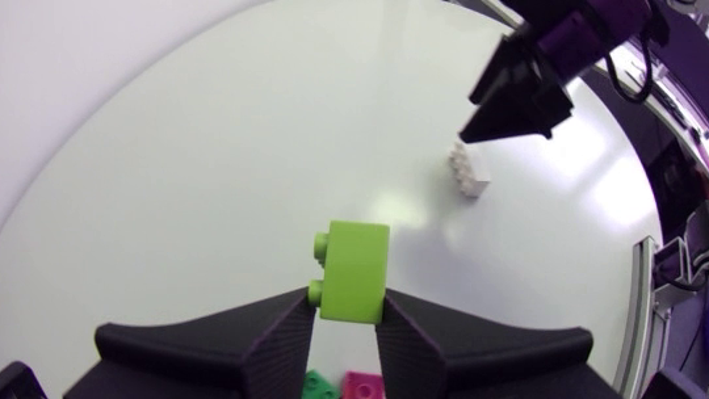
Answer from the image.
How wide do my fingers need to spread to hold the wider green brick near (351, 248) (m)? Answer: roughly 0.021 m
I'd like the real length of the wider green brick near (351, 248), please. Measure in m. Answer: Roughly 0.034 m at its longest.
Quick one: depth of the wider green brick near (351, 248) (m)? Answer: Somewhere near 0.103 m.
